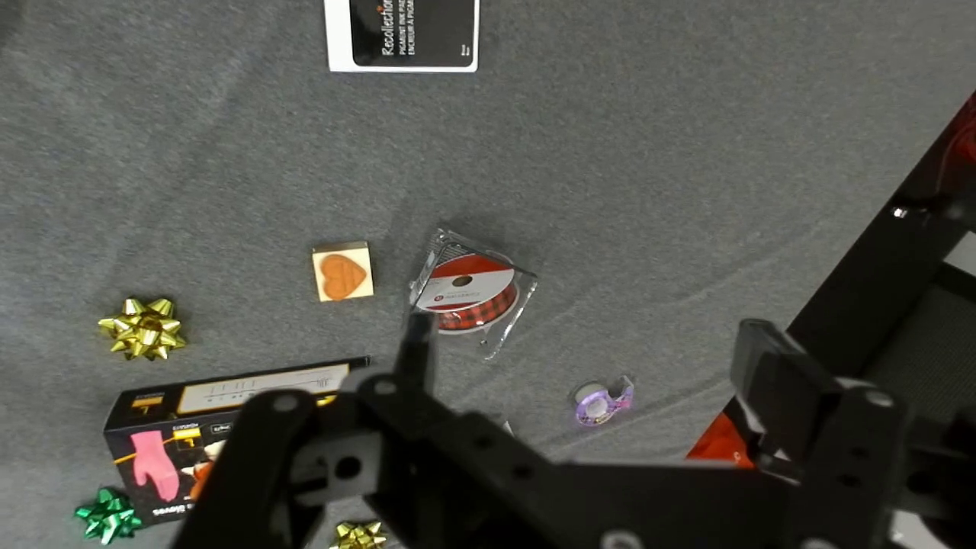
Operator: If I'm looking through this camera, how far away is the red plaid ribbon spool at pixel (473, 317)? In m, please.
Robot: About 0.492 metres from the camera.
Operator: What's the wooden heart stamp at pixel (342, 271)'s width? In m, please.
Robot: Best guess: 0.052 metres.
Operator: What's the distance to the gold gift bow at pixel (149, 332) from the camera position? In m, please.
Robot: I'd estimate 0.510 metres.
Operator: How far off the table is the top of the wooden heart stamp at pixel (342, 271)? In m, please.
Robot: It reaches 0.024 metres.
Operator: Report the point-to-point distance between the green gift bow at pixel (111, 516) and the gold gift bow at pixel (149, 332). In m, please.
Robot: About 0.245 metres apart.
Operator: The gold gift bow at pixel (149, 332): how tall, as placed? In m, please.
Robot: It stands 0.024 metres high.
